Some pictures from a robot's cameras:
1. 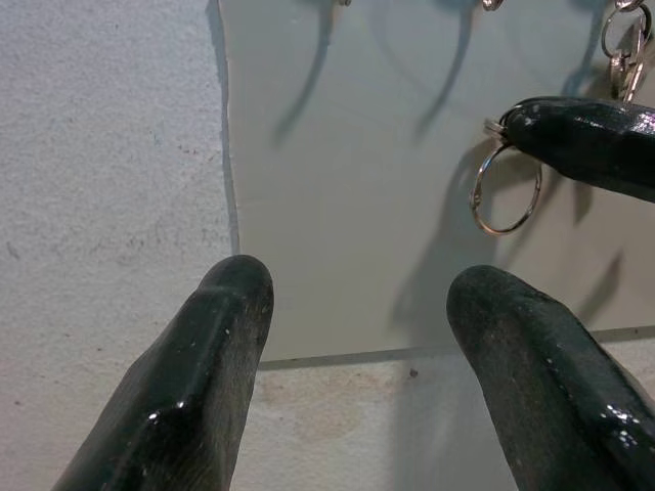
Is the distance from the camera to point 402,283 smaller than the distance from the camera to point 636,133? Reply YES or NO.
NO
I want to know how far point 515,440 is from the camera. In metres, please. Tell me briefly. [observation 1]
About 0.074 m.
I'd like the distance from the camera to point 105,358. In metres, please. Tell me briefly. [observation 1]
The depth is 0.216 m.
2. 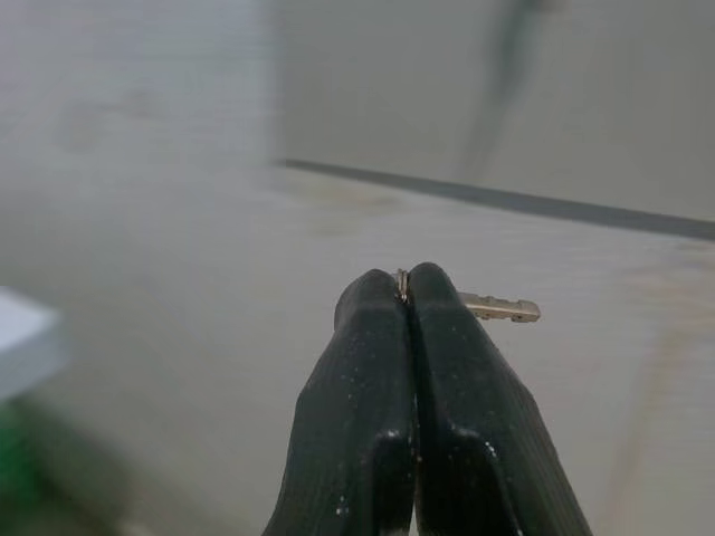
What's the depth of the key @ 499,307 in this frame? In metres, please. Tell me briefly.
Estimated at 0.115 m.
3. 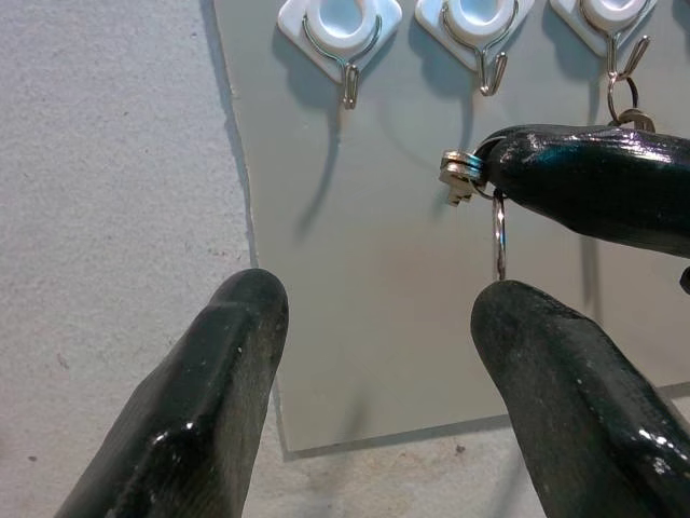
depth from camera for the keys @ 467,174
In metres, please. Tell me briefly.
The keys @ 467,174 sits about 0.135 m away.
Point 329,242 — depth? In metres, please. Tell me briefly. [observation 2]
About 0.399 m from the camera.
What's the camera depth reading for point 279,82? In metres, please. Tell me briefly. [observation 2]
Around 0.364 m.
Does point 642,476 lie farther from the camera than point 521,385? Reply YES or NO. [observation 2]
YES
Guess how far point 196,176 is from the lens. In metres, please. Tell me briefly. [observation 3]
Roughly 0.207 m from the viewpoint.
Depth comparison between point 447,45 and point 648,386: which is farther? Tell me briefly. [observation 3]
Point 447,45 sits farther back.
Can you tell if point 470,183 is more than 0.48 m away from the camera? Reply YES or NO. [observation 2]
NO
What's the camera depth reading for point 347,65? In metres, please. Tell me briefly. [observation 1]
0.187 m, roughly.
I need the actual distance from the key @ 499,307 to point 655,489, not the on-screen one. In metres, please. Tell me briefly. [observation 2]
Straight line: 0.325 m.
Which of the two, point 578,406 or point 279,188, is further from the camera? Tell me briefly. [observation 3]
Probably point 279,188.
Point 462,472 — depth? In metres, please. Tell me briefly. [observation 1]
0.276 m or so.
